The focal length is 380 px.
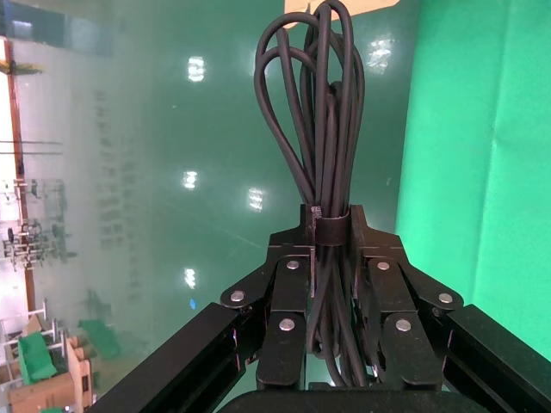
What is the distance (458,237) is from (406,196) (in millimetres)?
87

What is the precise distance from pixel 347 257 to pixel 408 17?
423 millimetres

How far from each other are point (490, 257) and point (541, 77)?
20.3 centimetres

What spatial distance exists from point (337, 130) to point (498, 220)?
352 millimetres

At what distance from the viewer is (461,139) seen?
429 mm

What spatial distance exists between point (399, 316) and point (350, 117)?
0.08 m

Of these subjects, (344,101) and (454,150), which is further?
(454,150)

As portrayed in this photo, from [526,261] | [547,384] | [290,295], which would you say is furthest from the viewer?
[526,261]

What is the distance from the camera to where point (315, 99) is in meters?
0.15

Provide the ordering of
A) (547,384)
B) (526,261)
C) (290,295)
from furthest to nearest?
(526,261) → (290,295) → (547,384)

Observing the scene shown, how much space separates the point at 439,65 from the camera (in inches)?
17.19

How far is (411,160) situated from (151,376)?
18.12 inches

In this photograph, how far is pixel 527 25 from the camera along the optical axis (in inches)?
14.18

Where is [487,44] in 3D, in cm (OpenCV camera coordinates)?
(23.4, -18.0, 39.2)

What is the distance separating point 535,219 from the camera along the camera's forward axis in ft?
1.24

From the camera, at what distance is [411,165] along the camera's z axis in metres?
0.48

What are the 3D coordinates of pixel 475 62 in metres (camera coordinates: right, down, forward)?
(0.227, -0.164, 0.404)

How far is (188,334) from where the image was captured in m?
0.10

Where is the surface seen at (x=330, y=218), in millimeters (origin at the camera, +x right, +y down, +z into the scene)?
(22, 5, 149)

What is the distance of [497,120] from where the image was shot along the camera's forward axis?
1.296ft

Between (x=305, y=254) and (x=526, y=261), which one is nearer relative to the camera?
(x=305, y=254)

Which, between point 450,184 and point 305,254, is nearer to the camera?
point 305,254

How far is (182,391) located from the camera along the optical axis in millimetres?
87
